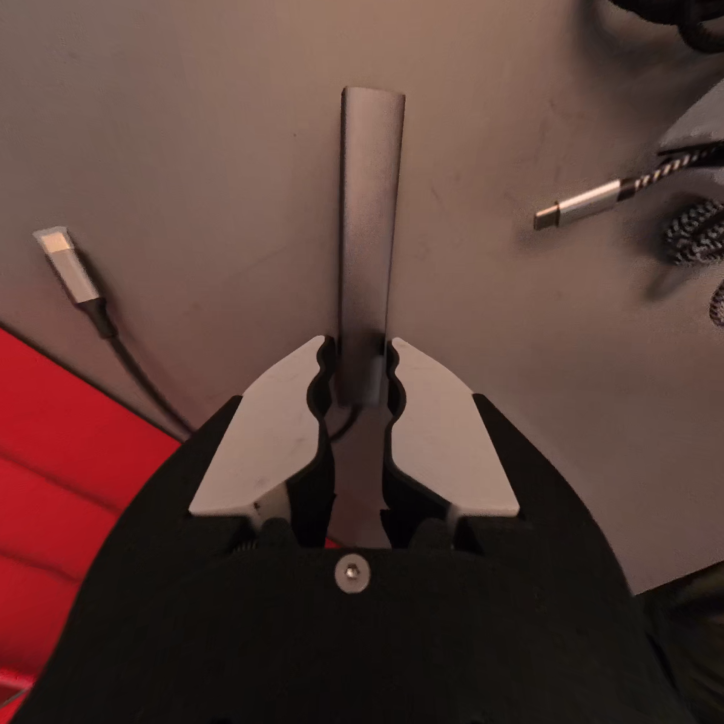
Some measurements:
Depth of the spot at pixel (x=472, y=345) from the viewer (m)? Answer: 0.153 meters.
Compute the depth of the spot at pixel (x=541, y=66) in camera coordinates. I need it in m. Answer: 0.103 meters.
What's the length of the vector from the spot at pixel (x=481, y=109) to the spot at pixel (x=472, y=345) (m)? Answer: 0.094 meters.
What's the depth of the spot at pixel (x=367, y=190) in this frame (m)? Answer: 0.110 meters.
